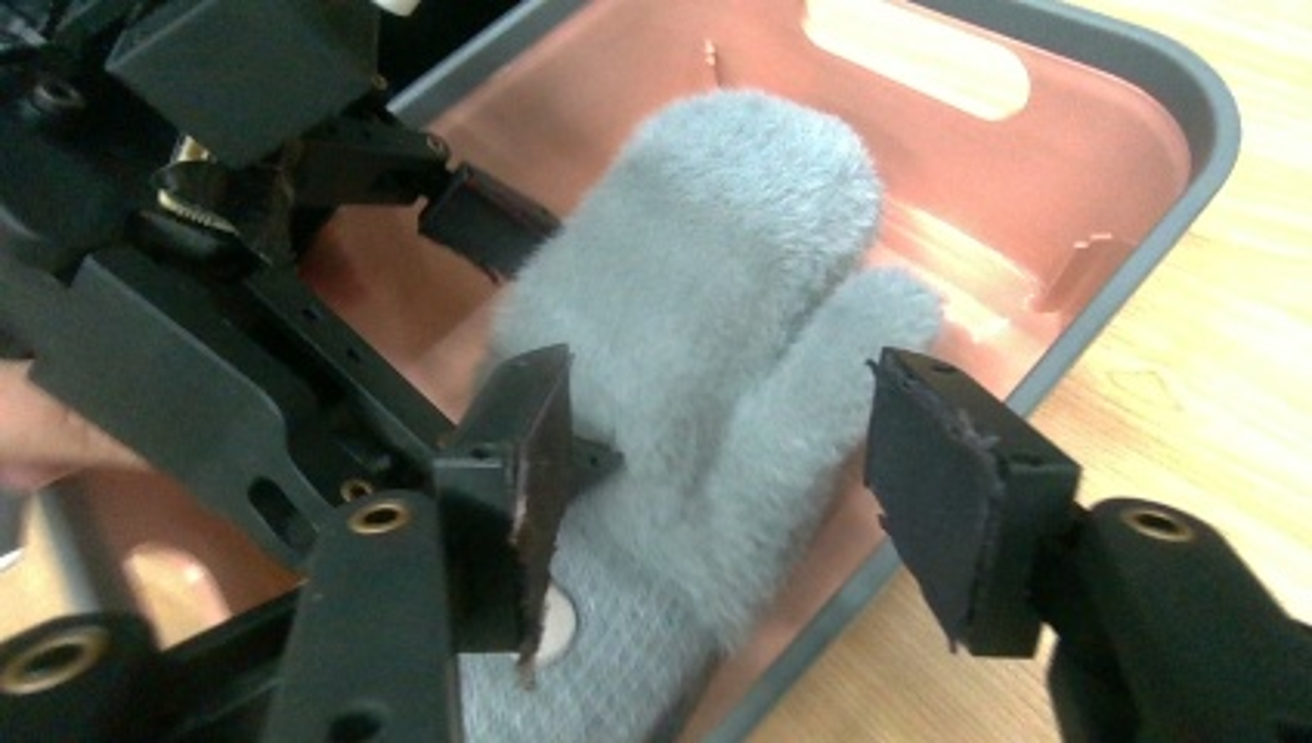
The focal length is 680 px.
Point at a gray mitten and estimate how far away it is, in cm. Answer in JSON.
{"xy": [694, 286], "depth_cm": 15.8}
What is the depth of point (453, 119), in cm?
22.7
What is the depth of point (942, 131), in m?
0.22
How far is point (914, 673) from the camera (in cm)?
18.3
